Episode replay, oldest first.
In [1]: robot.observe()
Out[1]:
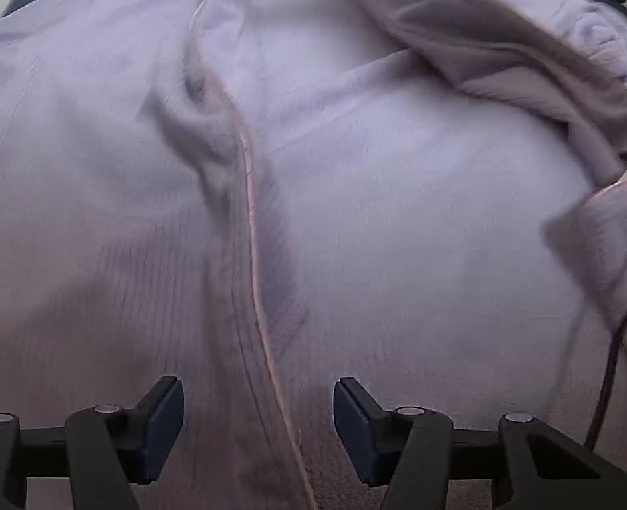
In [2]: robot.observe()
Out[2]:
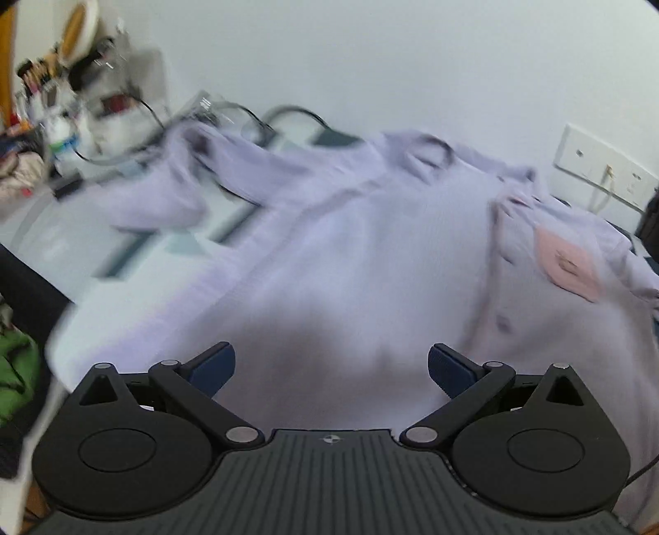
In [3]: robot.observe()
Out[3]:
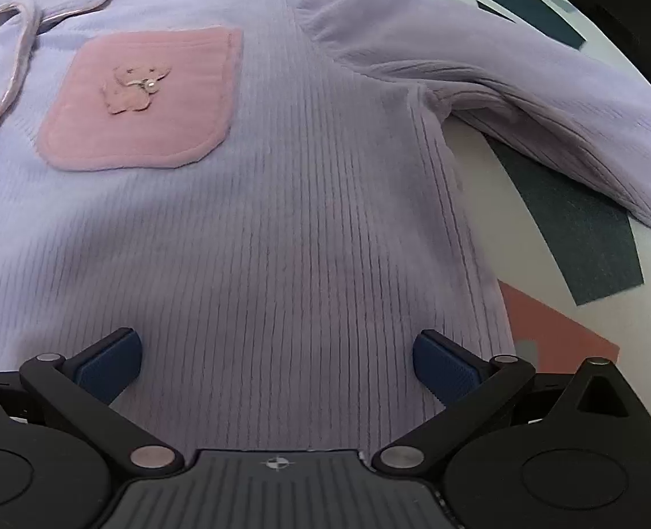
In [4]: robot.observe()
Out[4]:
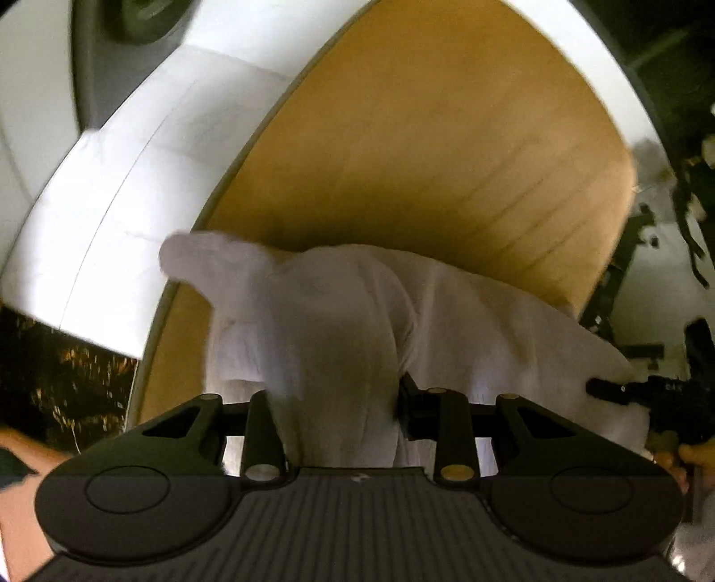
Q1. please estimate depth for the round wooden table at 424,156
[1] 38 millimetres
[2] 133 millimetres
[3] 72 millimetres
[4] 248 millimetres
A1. [4] 248 millimetres

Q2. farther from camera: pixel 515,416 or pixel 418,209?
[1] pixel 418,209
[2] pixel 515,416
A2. [1] pixel 418,209

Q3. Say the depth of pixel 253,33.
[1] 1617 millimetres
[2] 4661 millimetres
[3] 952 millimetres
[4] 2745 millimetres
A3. [3] 952 millimetres

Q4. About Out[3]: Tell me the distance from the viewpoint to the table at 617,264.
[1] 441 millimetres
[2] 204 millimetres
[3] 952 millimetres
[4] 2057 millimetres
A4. [2] 204 millimetres

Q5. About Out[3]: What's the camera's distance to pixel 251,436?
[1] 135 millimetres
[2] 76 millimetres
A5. [1] 135 millimetres

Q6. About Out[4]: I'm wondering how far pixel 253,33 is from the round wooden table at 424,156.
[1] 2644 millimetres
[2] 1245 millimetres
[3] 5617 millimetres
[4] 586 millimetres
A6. [2] 1245 millimetres

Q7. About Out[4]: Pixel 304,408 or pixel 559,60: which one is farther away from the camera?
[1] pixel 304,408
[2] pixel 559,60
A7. [2] pixel 559,60

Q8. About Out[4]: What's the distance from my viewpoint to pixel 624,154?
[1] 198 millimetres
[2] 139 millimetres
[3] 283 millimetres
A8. [3] 283 millimetres

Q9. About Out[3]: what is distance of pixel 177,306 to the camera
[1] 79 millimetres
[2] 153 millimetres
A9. [2] 153 millimetres

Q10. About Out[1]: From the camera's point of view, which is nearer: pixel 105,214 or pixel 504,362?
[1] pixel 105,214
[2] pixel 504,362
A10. [2] pixel 504,362

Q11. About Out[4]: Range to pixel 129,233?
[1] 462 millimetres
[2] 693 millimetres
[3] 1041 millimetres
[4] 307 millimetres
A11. [2] 693 millimetres

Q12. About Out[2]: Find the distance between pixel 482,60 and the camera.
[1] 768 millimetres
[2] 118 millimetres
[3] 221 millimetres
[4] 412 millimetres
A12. [4] 412 millimetres

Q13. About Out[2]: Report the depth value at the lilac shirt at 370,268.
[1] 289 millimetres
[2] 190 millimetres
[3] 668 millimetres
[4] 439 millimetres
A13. [1] 289 millimetres

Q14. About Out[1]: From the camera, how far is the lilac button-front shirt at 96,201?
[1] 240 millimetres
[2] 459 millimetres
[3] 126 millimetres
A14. [1] 240 millimetres

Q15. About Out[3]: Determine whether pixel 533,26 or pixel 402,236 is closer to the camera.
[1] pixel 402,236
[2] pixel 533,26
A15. [1] pixel 402,236

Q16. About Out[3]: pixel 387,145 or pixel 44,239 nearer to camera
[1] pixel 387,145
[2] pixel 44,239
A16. [2] pixel 44,239

